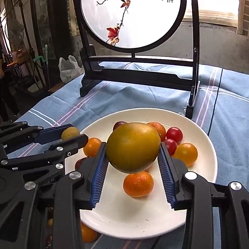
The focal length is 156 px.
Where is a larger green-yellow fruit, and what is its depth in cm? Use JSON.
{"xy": [133, 149], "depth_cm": 9.5}
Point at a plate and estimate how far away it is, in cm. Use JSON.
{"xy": [206, 162], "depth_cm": 21.4}
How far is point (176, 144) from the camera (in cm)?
24.7
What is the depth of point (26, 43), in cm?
168.5
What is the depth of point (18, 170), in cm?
10.1
